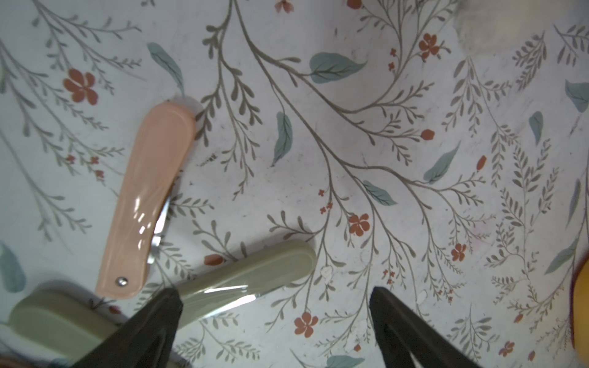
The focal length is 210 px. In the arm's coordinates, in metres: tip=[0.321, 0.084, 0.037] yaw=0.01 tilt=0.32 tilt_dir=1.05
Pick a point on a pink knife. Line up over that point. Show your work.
Pink knife: at (150, 197)
Going straight down, the gripper lands at: (273, 264)
Offset right in the picture: about -0.061 m
Offset up in the picture: about 0.042 m
Picture right, in the arm's axes = (cos(yaw), sin(yaw)) = (cos(0.01), sin(0.01)) = (1.000, 0.010)
Picture up, in the arm's axes = (-sin(yaw), cos(yaw)) = (-0.010, 1.000)
Move = offset right * picture right + offset up * picture up = -0.061 * (1.000, 0.010) + 0.042 * (-0.010, 1.000) = (-0.061, 0.041) m
Goal = tip + move = (0.321, 0.084) + (-0.061, 0.041) = (0.260, 0.125) m
Length of the move = sqrt((-0.061)^2 + 0.041^2) = 0.073 m
Already lined up (within 0.02 m)? 0.073 >= 0.02, so no
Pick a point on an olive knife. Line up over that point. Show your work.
Olive knife: at (248, 274)
Going straight down, the gripper lands at: (273, 264)
Offset right in the picture: about -0.015 m
Offset up in the picture: about -0.005 m
Picture right, in the arm's axes = (cos(yaw), sin(yaw)) = (cos(0.01), sin(0.01)) = (1.000, 0.010)
Picture up, in the arm's axes = (-sin(yaw), cos(yaw)) = (-0.010, 1.000)
Move = offset right * picture right + offset up * picture up = -0.015 * (1.000, 0.010) + (-0.005) * (-0.010, 1.000) = (-0.015, -0.005) m
Goal = tip + move = (0.321, 0.084) + (-0.015, -0.005) = (0.306, 0.079) m
Length of the move = sqrt((-0.015)^2 + (-0.005)^2) = 0.016 m
Already lined up (within 0.02 m)? 0.016 < 0.02, so yes
